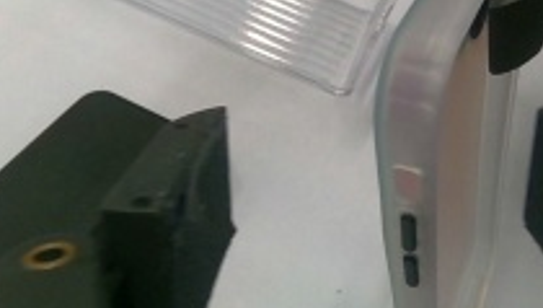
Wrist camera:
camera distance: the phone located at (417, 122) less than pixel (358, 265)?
Yes.
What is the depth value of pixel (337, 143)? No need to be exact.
Around 30cm.
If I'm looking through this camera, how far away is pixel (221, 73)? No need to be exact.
Around 32cm.
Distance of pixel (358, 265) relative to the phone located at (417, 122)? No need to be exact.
Around 19cm.
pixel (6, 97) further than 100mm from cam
Yes.
